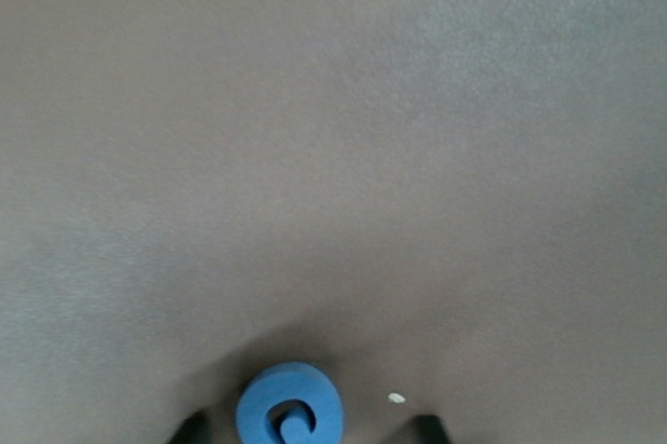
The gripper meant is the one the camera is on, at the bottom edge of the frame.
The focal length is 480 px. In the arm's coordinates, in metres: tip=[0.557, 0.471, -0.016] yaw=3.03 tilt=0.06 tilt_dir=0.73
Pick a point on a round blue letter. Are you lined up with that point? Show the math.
Round blue letter: at (290, 416)
Spot straight below the gripper: (312, 433)
Error right in the image ≈ -0.004 m
Error up in the image ≈ 0.019 m
Image right, in the arm's axes = (cos(yaw), sin(yaw)) = (cos(3.03), sin(3.03)) = (-0.994, 0.111)
Image up, in the arm's axes = (-sin(yaw), cos(yaw)) = (-0.111, -0.994)
Move = error right × image right + error up × image up = -0.004 × (-0.994, 0.111) + 0.019 × (-0.111, -0.994) = (0.002, -0.019) m
Goal = tip + move = (0.557, 0.471) + (0.002, -0.019) = (0.559, 0.452) m
Distance to move = √(0.002² + (-0.019)²) = 0.019 m
Lined up (within 0.02 m)? 0.019 < 0.02, so yes
